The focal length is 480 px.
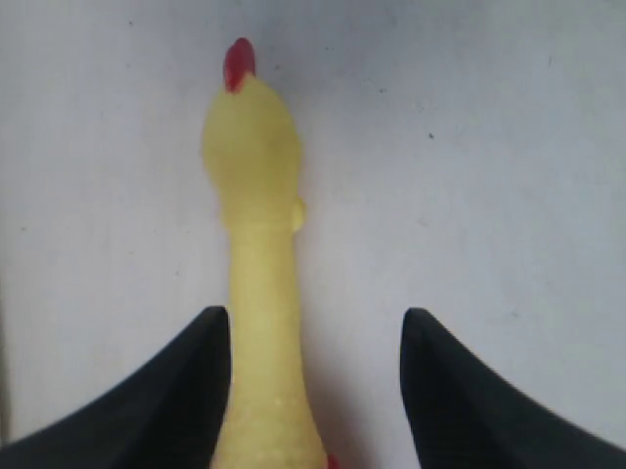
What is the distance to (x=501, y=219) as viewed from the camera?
20.0cm

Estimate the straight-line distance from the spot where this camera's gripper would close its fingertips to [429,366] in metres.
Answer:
0.033

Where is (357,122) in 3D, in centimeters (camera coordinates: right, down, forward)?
(2.0, -4.0, 21.7)

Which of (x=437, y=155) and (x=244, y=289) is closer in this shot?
(x=244, y=289)

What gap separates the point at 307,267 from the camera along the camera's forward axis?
0.207 meters

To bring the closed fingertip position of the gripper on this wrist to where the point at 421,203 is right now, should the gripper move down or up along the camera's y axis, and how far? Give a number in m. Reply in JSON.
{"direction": "up", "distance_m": 0.036}

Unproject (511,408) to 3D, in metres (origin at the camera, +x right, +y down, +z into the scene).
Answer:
(0.031, 0.030, 0.075)

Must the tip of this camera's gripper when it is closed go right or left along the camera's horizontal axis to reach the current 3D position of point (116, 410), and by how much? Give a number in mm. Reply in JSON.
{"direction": "left", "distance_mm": 31}

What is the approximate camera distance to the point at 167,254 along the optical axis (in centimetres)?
21.8

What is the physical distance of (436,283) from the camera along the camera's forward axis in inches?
7.81

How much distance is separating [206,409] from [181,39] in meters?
0.192

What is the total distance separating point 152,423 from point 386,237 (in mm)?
147

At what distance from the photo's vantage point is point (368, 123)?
0.216m

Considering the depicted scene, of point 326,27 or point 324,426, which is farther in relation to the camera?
point 326,27

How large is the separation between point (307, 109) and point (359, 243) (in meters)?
0.066

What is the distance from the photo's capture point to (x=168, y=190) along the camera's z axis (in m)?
0.224

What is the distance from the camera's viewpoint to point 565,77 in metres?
0.208

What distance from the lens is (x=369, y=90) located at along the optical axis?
0.717ft

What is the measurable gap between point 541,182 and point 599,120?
1.40 inches

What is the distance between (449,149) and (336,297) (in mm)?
80

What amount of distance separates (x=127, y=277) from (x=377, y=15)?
0.166m

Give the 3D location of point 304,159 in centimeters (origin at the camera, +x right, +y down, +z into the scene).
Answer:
(-0.3, -2.4, 21.7)

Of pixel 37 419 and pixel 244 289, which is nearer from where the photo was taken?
pixel 244 289

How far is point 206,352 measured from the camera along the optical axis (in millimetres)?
96

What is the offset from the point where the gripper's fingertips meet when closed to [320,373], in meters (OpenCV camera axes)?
(0.002, 0.034, 0.079)
